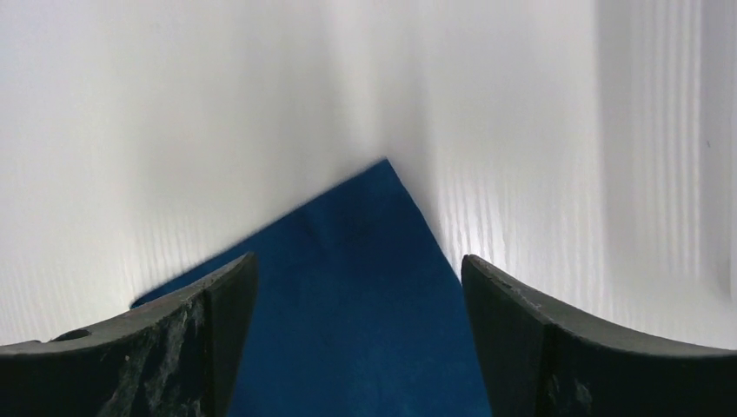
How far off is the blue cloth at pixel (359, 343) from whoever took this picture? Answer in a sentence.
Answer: The depth is 19.8 centimetres.
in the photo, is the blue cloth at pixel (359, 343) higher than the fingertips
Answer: No.
